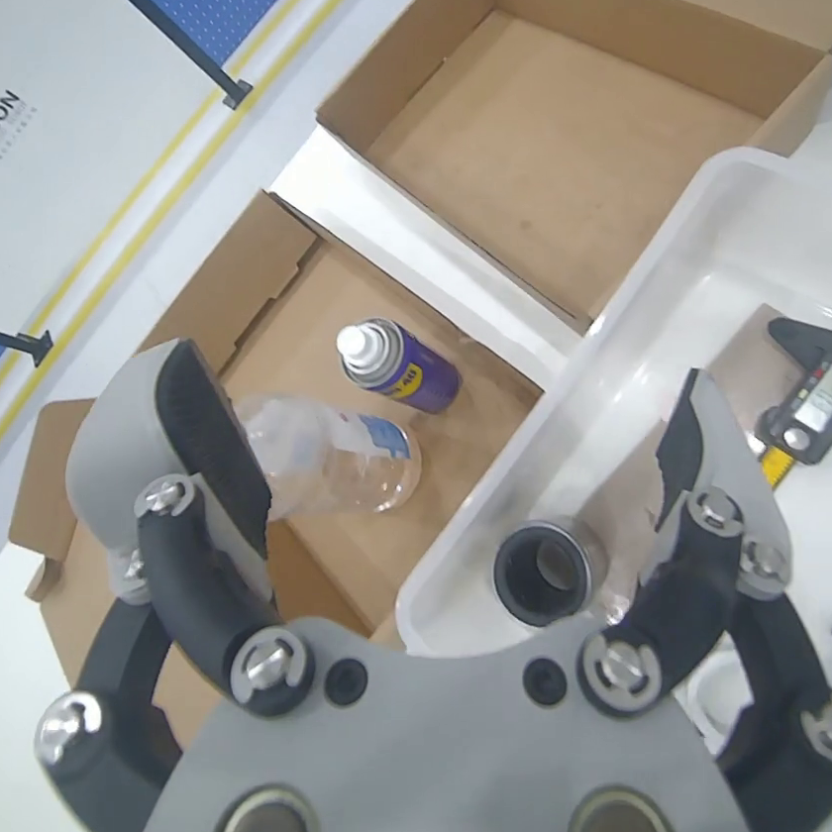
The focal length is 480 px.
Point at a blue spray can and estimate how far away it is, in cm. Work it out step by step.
Location: (399, 368)
Edges: (385, 396), (410, 333)
Apparent size = √((410 − 385)² + (396 − 333)²) = 68 px
True size ≈ 4.1 cm
Depth = focal length × true size / apparent size = 480 × 4.1 / 68 = 28.9 cm
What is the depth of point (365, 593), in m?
0.34
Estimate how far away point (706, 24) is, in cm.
30.5
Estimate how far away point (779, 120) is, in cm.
25.8
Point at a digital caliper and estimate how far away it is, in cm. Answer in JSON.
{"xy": [822, 402], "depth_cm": 25.3}
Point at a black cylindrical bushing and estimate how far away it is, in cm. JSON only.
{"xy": [547, 572], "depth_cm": 28.2}
